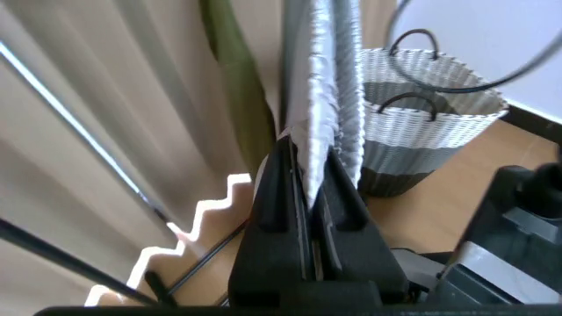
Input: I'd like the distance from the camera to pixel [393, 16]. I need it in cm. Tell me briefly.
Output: Depth: 137.4 cm.
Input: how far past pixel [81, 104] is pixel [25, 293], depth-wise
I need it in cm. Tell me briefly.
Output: Looks like 16.7 cm.
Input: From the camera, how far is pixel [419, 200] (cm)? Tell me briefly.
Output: That's 106.5 cm.
